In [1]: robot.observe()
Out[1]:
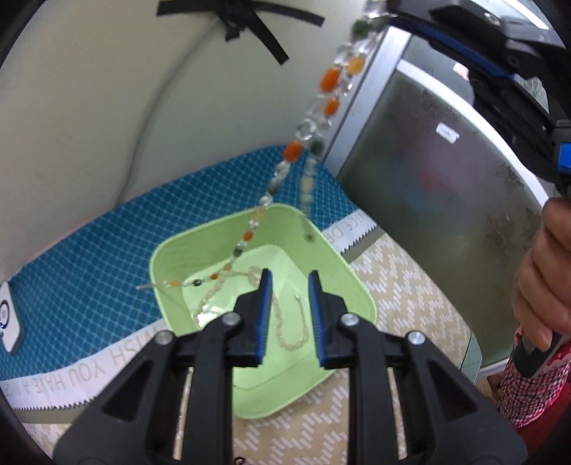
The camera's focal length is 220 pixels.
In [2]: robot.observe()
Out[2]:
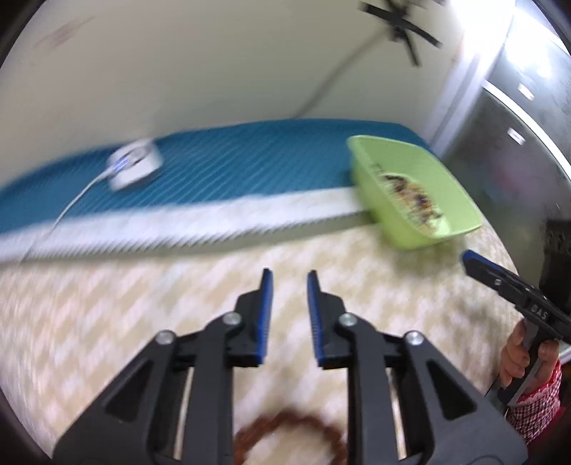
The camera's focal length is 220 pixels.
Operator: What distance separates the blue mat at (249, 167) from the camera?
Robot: It's roughly 0.255 meters from the lens.
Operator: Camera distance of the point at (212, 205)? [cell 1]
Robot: 0.274 meters or so.
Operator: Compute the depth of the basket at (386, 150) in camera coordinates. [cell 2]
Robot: 0.288 meters or so.
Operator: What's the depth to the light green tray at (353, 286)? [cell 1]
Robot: Close to 0.209 meters.
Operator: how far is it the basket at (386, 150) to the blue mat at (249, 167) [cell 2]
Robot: Roughly 0.198 meters in a straight line.
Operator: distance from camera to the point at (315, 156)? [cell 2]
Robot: Around 0.300 meters.
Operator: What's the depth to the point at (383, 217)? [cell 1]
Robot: It's about 0.447 meters away.
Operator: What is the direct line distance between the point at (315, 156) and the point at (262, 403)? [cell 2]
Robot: Estimated: 0.294 meters.
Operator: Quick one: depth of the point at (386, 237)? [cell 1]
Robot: The depth is 0.341 meters.
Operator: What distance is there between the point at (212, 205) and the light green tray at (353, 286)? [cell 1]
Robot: roughly 0.197 meters
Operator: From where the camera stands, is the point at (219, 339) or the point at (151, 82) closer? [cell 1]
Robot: It looks like the point at (219, 339) is nearer.
